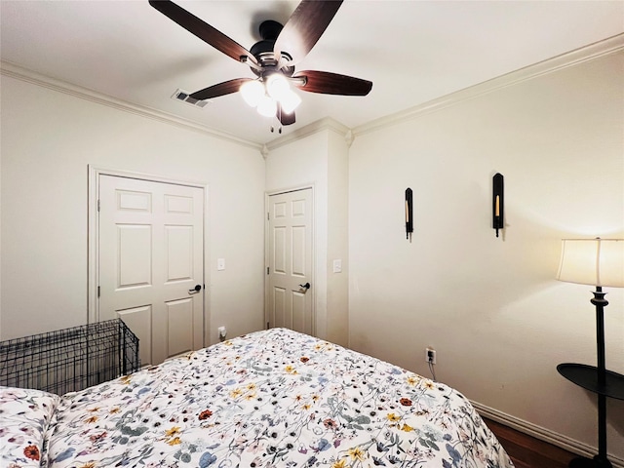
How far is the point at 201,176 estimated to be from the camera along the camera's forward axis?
9.18 feet

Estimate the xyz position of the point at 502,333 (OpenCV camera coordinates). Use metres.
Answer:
(1.42, 0.75, 1.95)

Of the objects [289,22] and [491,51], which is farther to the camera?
[491,51]

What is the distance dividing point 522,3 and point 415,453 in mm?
2110

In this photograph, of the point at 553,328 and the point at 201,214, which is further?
the point at 201,214

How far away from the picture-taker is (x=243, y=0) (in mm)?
1308

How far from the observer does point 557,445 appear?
5.70ft

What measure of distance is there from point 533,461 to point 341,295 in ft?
5.79

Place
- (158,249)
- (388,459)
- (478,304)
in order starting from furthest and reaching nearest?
(158,249) > (478,304) > (388,459)

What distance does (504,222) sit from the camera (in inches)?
76.5

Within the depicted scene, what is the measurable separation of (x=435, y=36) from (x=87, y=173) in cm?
272

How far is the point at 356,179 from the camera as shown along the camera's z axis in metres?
2.83

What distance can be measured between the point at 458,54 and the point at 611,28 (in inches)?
30.9

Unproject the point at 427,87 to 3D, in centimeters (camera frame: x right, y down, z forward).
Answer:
(91, -116, 206)

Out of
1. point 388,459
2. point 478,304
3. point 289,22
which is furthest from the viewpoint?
point 478,304

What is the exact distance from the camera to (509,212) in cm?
193

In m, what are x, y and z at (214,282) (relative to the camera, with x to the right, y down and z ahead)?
(-1.07, 0.53, 2.88)

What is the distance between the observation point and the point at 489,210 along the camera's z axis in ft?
6.59

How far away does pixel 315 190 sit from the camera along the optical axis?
9.04 feet

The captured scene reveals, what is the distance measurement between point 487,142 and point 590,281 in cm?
116

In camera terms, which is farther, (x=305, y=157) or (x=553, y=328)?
(x=305, y=157)

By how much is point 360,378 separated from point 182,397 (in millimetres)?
873

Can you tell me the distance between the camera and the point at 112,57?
1.73 metres
